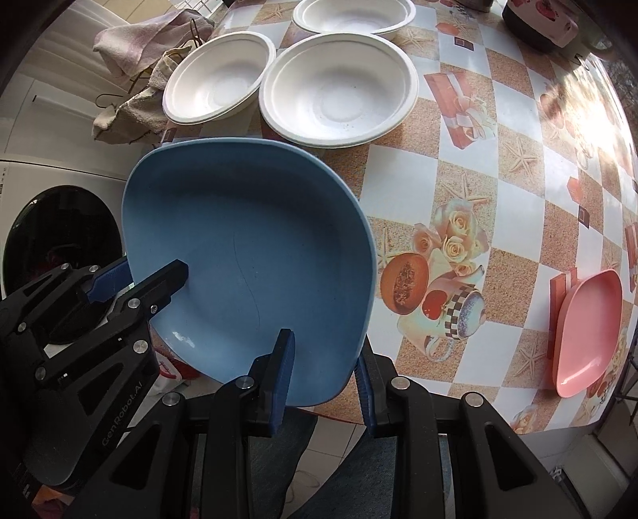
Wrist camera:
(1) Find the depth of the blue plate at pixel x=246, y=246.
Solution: 0.119 m
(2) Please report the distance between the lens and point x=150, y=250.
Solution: 0.117 m
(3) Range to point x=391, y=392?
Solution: 0.072 m
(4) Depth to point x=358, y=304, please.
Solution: 0.100 m
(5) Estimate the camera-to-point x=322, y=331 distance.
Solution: 0.121 m
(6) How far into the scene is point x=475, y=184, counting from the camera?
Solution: 0.198 m
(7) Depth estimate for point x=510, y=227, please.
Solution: 0.194 m
